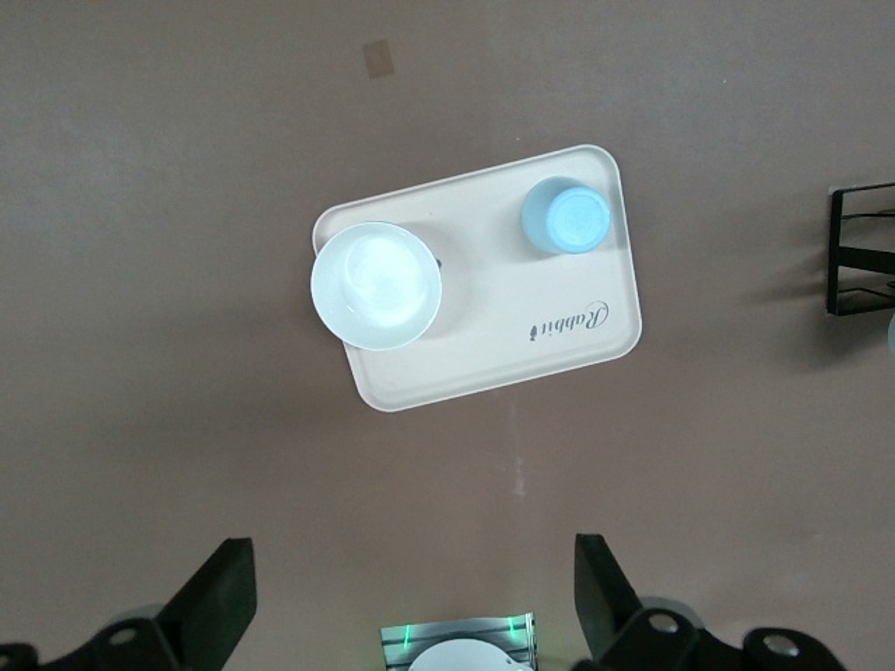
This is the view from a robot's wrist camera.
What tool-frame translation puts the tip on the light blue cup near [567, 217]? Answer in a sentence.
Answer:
Move the gripper 10.5 cm to the right, 13.9 cm up and 29.8 cm forward.
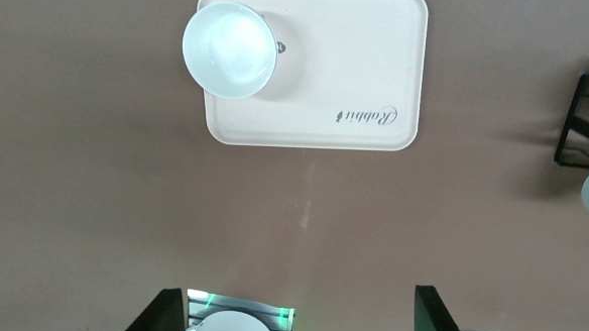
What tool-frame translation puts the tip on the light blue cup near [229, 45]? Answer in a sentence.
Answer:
Move the gripper 12.0 cm to the left, 16.5 cm up and 37.7 cm forward.
